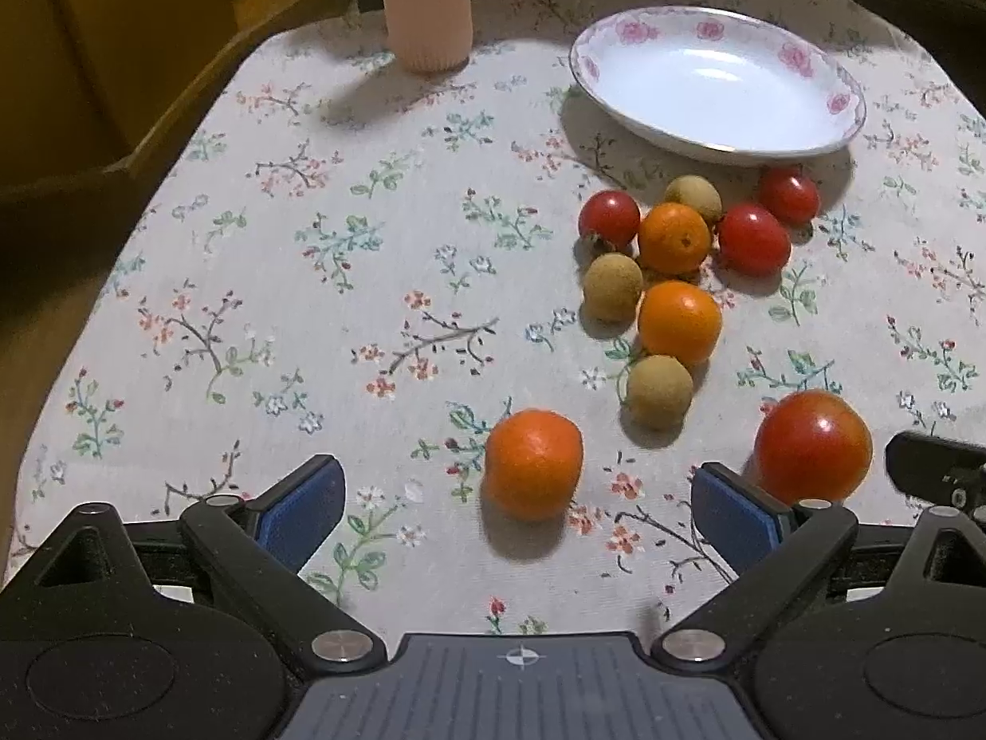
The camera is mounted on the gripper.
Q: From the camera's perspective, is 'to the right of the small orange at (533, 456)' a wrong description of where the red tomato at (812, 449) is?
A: No
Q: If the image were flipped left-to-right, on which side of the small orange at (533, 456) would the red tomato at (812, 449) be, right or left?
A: Left
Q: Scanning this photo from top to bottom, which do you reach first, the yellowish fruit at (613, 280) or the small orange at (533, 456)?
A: The yellowish fruit
